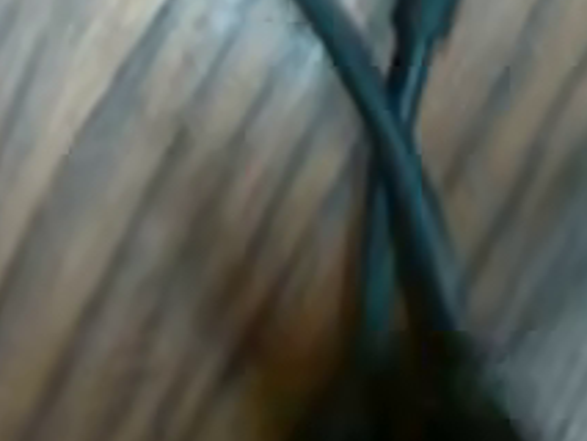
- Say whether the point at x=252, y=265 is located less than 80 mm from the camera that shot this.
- nope
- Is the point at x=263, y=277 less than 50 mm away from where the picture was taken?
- nope
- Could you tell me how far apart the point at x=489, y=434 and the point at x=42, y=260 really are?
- Roughly 53 mm.
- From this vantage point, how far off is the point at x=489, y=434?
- That's 82 mm.
